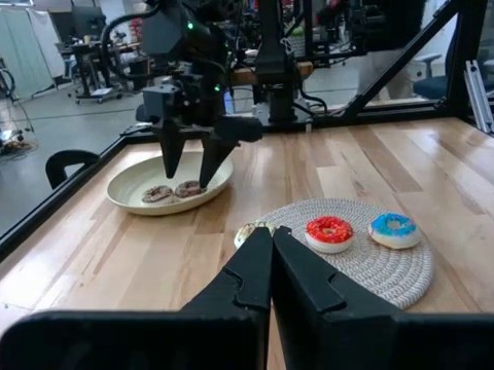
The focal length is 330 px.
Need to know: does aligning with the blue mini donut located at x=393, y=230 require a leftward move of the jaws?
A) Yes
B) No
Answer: B) No
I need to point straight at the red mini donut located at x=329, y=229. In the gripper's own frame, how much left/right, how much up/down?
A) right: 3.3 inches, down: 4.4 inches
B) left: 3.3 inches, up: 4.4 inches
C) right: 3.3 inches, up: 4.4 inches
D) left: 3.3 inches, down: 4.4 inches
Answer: A) right: 3.3 inches, down: 4.4 inches
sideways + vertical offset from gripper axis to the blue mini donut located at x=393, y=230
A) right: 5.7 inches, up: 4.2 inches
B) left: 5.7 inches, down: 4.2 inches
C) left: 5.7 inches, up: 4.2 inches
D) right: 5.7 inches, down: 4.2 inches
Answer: D) right: 5.7 inches, down: 4.2 inches
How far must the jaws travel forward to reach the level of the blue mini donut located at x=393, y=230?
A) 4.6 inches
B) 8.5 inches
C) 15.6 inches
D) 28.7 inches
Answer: B) 8.5 inches
